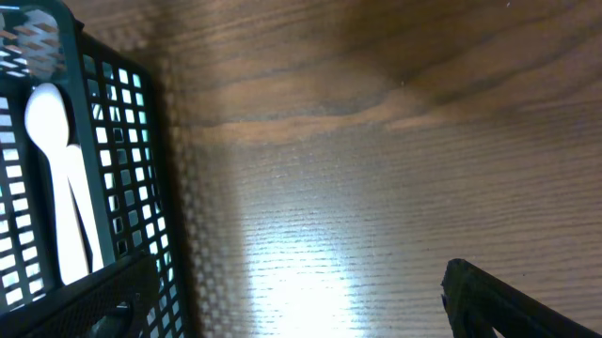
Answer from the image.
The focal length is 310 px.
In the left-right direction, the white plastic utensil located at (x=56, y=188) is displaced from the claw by 187 millimeters left.
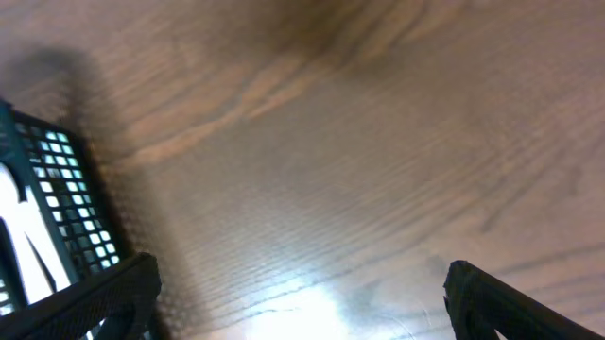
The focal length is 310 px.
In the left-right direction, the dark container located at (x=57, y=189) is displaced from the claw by 193 millimeters left.
